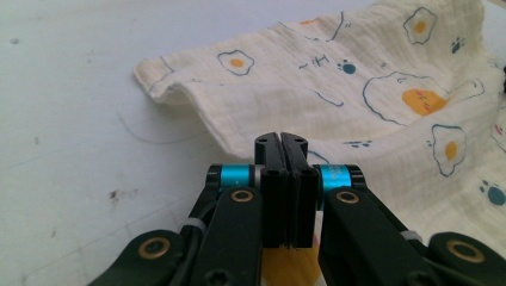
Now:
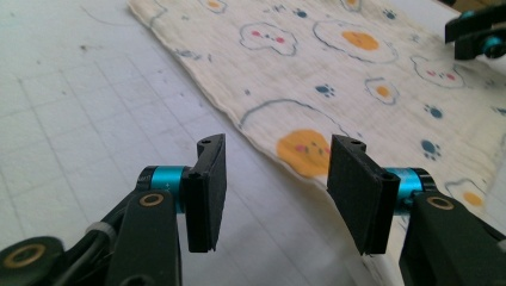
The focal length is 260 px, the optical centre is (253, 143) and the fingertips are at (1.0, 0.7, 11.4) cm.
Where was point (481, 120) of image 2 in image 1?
out of view
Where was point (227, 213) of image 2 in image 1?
out of view
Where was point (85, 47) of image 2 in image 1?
[116, 193]
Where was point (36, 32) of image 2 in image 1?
[59, 172]
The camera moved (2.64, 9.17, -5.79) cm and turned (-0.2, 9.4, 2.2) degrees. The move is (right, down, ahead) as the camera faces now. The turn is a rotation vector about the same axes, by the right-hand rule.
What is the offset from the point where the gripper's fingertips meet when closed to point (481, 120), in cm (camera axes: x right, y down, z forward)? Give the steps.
Match in image 1: out of view, so can't triangulate
Depth by eye ≈ 22.1 cm
Right of the camera ≈ 19.6 cm
Down from the camera ≈ -1.9 cm
From the fingertips = (right, down, depth) − fingertips = (19.6, -1.9, 22.1) − (1.0, 0.7, 11.4) = (18.6, -2.6, 10.7) cm
Would the fingertips close on that exact spot? no
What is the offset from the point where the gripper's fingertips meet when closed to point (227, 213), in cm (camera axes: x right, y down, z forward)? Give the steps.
Match in image 1: out of view, so can't triangulate
Depth by eye ≈ 12.2 cm
Right of the camera = (x − centre x) × depth / focal length = (227 − 253) × 12.2 / 260 = -1.2 cm
Down from the camera = (y − centre y) × depth / focal length = (213 − 143) × 12.2 / 260 = 3.3 cm
From the fingertips = (right, down, depth) − fingertips = (-1.2, 3.3, 12.2) − (1.0, 0.7, 11.4) = (-2.2, 2.6, 0.8) cm
Would the fingertips close on that exact spot? no
